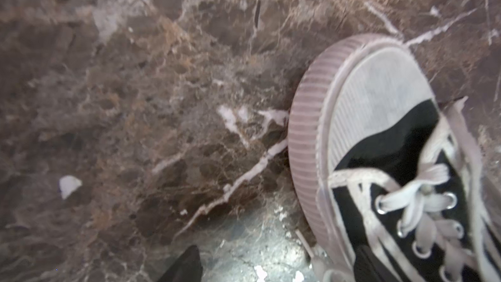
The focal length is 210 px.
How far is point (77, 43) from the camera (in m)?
0.106
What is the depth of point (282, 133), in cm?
13.6
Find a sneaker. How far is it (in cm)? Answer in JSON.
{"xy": [384, 155], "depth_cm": 11.3}
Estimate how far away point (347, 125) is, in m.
0.107
